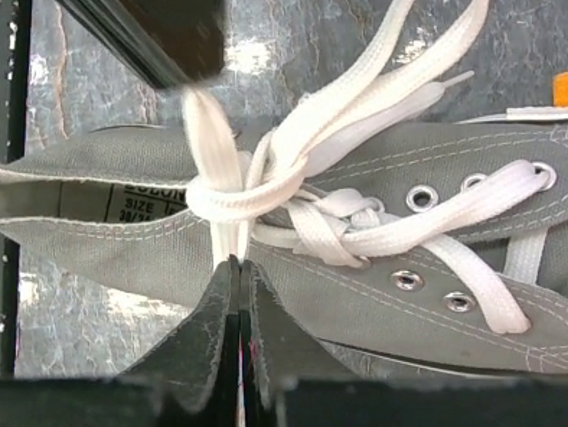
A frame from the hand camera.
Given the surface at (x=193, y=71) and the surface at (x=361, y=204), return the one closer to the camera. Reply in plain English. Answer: Going with the surface at (x=193, y=71).
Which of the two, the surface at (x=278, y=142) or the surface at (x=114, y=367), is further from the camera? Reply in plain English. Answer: Farther: the surface at (x=114, y=367)
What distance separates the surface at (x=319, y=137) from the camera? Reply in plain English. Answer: Looks like 13.8 cm.
